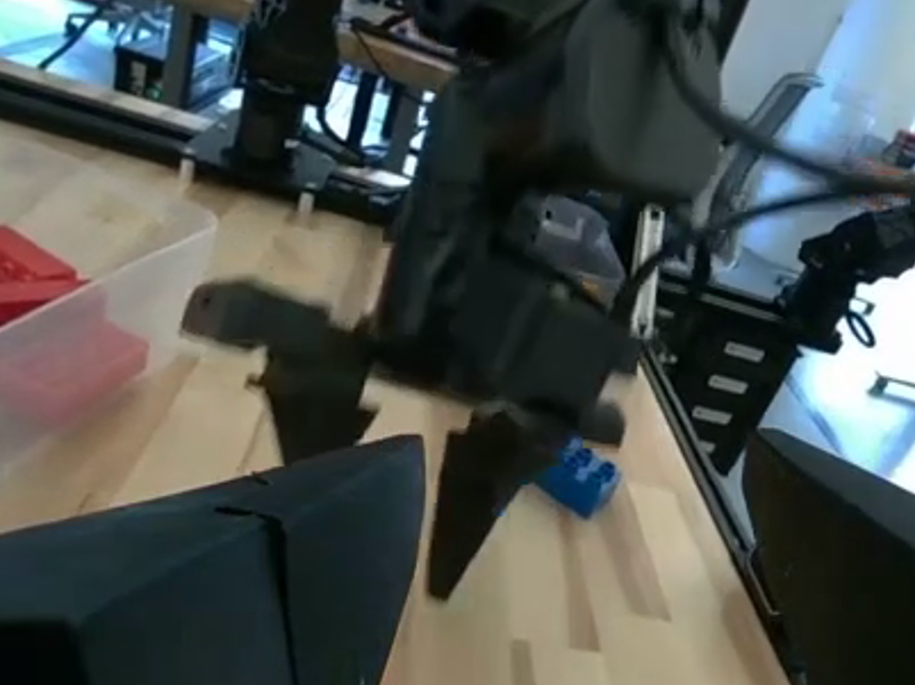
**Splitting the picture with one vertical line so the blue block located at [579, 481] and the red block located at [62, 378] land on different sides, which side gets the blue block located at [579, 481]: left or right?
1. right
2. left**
1

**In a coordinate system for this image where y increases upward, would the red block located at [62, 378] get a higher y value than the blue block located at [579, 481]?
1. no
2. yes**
2

